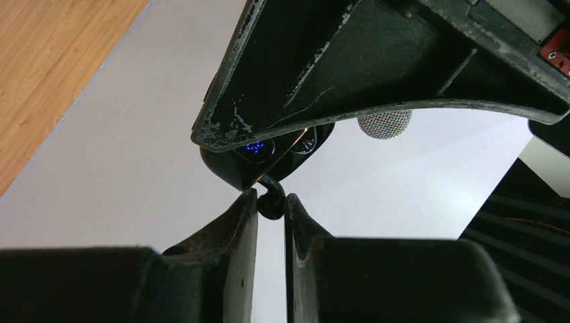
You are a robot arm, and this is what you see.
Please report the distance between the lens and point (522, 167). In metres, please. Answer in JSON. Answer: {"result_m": 1.890}
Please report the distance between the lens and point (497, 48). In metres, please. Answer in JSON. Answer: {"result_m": 0.074}
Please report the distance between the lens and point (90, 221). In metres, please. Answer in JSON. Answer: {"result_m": 0.603}
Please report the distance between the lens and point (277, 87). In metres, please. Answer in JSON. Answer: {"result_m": 0.095}
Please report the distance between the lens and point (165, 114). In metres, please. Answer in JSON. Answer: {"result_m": 0.610}
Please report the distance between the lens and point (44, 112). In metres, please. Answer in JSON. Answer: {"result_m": 0.510}
